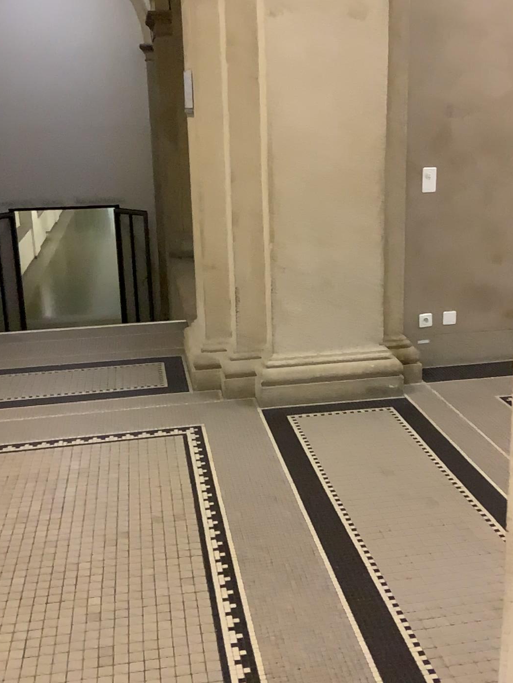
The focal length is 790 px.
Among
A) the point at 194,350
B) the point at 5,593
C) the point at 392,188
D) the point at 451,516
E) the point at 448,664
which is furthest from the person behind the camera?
the point at 194,350

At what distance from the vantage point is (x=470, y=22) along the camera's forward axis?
434 cm

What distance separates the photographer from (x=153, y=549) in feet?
9.71

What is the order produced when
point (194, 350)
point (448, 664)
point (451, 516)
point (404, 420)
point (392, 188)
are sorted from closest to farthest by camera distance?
point (448, 664), point (451, 516), point (404, 420), point (392, 188), point (194, 350)

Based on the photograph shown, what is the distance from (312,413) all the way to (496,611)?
1.85 meters

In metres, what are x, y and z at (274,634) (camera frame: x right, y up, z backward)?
(0.06, -0.90, -2.47)

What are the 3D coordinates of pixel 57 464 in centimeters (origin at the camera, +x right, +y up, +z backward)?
(-92, -57, -370)

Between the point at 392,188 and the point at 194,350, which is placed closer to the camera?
the point at 392,188

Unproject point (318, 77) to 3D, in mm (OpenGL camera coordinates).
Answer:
(321, 1354, -3952)

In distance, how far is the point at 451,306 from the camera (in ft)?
15.7

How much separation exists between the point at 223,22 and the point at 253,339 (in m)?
1.71

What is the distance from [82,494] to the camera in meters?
3.40

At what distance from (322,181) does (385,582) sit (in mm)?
2185

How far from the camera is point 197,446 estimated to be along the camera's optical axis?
152 inches

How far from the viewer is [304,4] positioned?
151 inches

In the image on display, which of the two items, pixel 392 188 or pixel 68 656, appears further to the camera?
pixel 392 188

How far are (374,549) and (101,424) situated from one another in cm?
178

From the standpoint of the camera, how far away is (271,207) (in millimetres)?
4129

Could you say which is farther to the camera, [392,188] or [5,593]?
[392,188]

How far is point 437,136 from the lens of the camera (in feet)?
14.7

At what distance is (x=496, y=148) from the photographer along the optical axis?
4.63 m

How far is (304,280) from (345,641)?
2215 mm

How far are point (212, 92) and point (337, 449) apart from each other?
6.74ft
